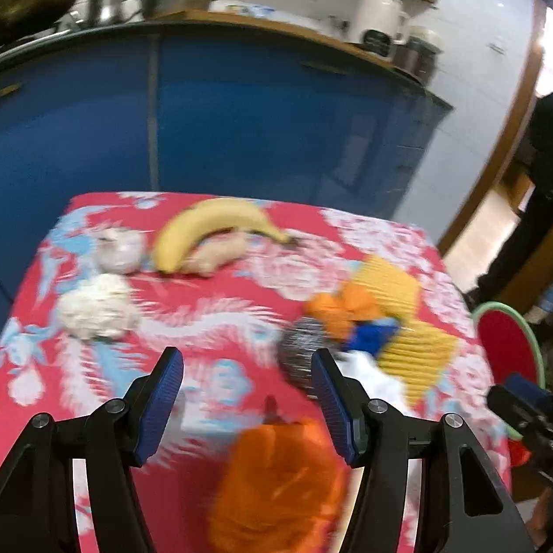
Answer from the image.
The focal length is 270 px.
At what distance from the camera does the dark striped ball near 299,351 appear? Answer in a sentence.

The dark striped ball near 299,351 sits about 191 mm away.

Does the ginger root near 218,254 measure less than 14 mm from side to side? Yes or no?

No

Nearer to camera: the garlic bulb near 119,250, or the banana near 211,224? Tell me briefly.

The garlic bulb.

